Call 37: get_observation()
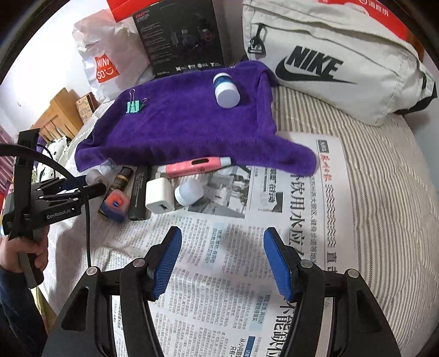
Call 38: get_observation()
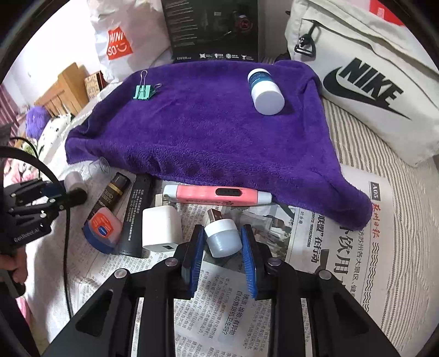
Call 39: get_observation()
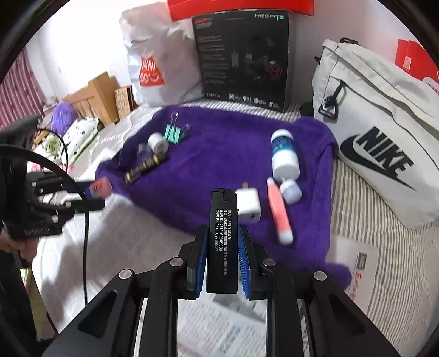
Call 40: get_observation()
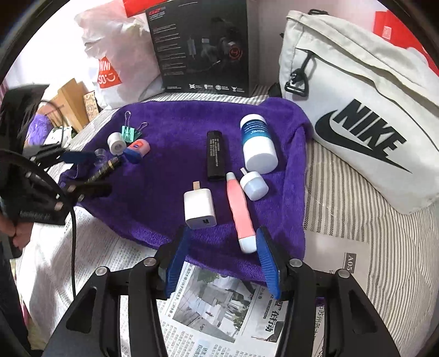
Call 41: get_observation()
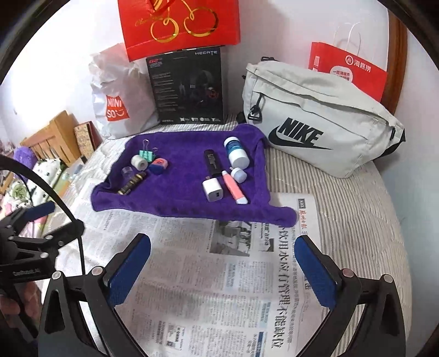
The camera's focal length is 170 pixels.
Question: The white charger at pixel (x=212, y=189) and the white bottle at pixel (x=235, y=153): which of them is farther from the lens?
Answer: Between the white charger at pixel (x=212, y=189) and the white bottle at pixel (x=235, y=153), the one lying at greater depth is the white bottle.

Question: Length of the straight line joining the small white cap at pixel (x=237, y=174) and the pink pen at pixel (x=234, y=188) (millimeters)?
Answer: The direct distance between the small white cap at pixel (x=237, y=174) and the pink pen at pixel (x=234, y=188) works out to 28 mm.

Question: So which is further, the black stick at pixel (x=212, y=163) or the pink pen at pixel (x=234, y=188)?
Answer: Of the two, the black stick at pixel (x=212, y=163) and the pink pen at pixel (x=234, y=188), the farther is the black stick.

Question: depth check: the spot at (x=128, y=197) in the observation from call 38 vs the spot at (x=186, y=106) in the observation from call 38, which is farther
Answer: Of the spot at (x=128, y=197) in the observation from call 38 and the spot at (x=186, y=106) in the observation from call 38, the more distant from the viewpoint is the spot at (x=186, y=106) in the observation from call 38.

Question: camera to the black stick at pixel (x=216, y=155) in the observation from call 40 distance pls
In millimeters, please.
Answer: The camera is separated from the black stick at pixel (x=216, y=155) in the observation from call 40 by 199 mm.

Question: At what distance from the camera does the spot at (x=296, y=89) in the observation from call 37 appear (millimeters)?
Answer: From the lens, the spot at (x=296, y=89) in the observation from call 37 is about 254 mm away.

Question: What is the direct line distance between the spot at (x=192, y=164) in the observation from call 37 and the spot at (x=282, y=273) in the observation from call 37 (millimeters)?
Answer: In the real scene, the spot at (x=192, y=164) in the observation from call 37 and the spot at (x=282, y=273) in the observation from call 37 are separated by 148 mm, point to point.

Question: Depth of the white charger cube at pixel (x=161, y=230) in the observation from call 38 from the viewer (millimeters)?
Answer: The white charger cube at pixel (x=161, y=230) in the observation from call 38 lies at roughly 106 mm from the camera.

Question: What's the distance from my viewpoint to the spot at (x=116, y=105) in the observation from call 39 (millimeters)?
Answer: The estimated depth of the spot at (x=116, y=105) in the observation from call 39 from the camera is 718 mm.

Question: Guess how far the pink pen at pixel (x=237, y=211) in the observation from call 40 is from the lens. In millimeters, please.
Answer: From the look of it, the pink pen at pixel (x=237, y=211) in the observation from call 40 is 156 mm from the camera.

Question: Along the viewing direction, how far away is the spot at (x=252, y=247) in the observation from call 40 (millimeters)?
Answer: The z-distance from the camera to the spot at (x=252, y=247) in the observation from call 40 is 136 mm.

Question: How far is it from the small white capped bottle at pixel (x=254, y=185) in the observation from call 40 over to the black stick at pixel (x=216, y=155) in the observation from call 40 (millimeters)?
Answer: From the small white capped bottle at pixel (x=254, y=185) in the observation from call 40 to the black stick at pixel (x=216, y=155) in the observation from call 40 it is 66 mm.

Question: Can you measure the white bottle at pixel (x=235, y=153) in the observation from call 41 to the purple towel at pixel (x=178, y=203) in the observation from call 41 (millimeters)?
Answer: Between the white bottle at pixel (x=235, y=153) in the observation from call 41 and the purple towel at pixel (x=178, y=203) in the observation from call 41, the distance is 147 mm.

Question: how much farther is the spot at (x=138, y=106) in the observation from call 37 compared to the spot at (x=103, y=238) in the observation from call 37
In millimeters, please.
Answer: The range offset of the spot at (x=138, y=106) in the observation from call 37 beyond the spot at (x=103, y=238) in the observation from call 37 is 122 mm.

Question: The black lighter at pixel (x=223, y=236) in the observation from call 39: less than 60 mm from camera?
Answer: no

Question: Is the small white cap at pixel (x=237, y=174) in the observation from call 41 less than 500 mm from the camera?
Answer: yes

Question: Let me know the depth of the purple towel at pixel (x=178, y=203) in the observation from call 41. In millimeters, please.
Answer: From where the picture was taken, the purple towel at pixel (x=178, y=203) in the observation from call 41 is about 259 mm away.

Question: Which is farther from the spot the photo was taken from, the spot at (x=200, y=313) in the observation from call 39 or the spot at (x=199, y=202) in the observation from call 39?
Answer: Of the spot at (x=200, y=313) in the observation from call 39 and the spot at (x=199, y=202) in the observation from call 39, the more distant from the viewpoint is the spot at (x=199, y=202) in the observation from call 39.

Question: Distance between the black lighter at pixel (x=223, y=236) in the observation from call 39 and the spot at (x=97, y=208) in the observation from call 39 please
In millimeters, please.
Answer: The direct distance between the black lighter at pixel (x=223, y=236) in the observation from call 39 and the spot at (x=97, y=208) in the observation from call 39 works out to 154 mm.

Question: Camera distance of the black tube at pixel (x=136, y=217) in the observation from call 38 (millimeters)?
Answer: Looking through the camera, the black tube at pixel (x=136, y=217) in the observation from call 38 is about 129 mm away.

